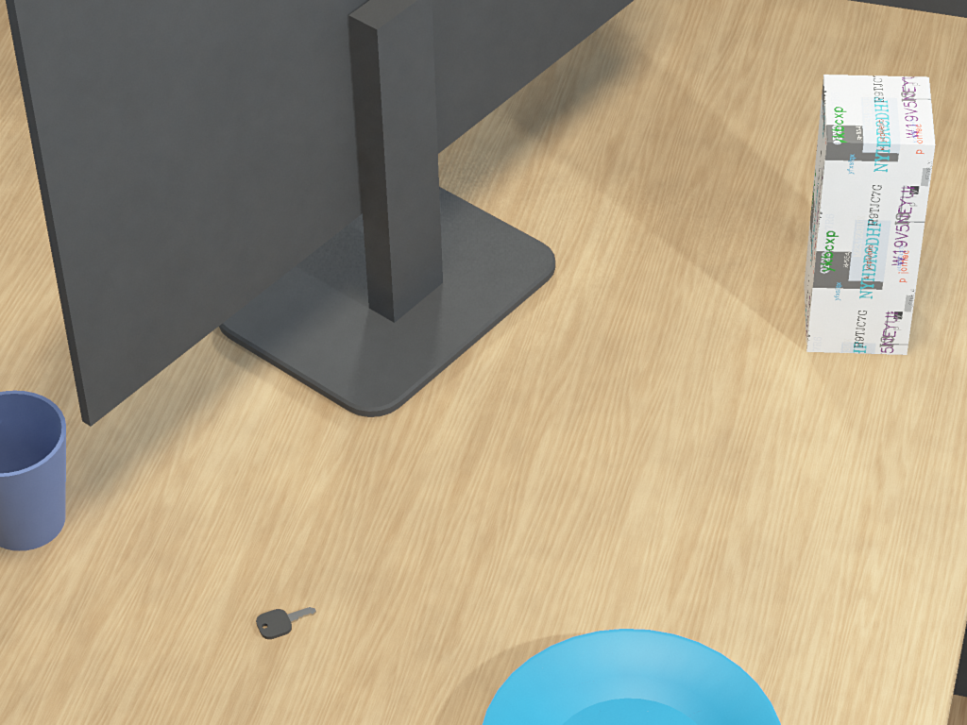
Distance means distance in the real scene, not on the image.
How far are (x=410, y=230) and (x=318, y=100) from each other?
15.5 centimetres

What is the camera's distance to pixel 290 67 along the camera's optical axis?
1.727 metres

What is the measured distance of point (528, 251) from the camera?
198.2cm

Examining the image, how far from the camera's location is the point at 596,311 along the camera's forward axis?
194.9 cm

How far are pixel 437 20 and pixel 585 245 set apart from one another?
0.245 meters

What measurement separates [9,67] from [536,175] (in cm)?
45.4

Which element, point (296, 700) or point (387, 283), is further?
point (387, 283)

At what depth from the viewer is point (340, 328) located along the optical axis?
1927mm

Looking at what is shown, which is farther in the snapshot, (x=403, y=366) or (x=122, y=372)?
(x=403, y=366)

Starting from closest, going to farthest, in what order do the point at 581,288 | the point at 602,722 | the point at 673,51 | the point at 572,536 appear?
1. the point at 602,722
2. the point at 572,536
3. the point at 581,288
4. the point at 673,51

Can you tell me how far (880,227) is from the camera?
1.825 metres

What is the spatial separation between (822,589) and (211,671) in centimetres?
40.9

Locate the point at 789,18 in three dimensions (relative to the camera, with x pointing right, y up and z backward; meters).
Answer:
(0.255, 0.286, -2.193)

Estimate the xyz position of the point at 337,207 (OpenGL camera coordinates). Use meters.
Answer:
(-0.102, 0.109, -1.849)

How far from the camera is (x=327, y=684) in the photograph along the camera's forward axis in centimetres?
170.7

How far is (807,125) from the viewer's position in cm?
209.5

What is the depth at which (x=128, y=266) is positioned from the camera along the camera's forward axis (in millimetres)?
1687
